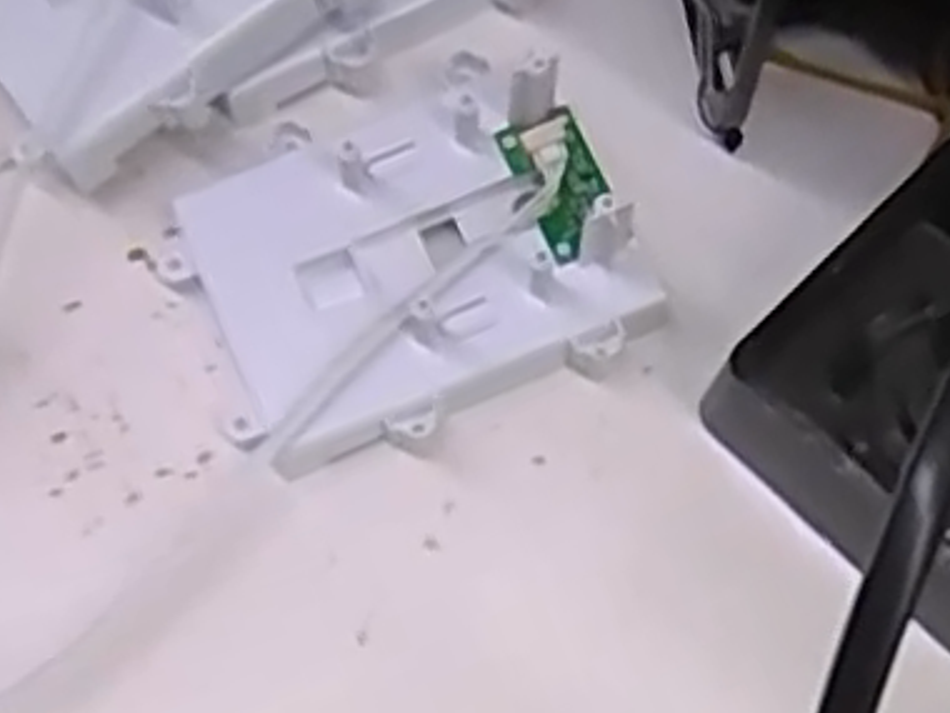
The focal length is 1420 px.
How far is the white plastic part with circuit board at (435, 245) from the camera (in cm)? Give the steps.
Edges: (222, 344), (604, 178)
Actual size ≈ 8.1 cm
Size in pixels = √((604 - 222)² + (344 - 178)²) = 417 px
Distance = focal length × actual size / size in pixels = 1420 × 8.1 / 417 = 27.6 cm
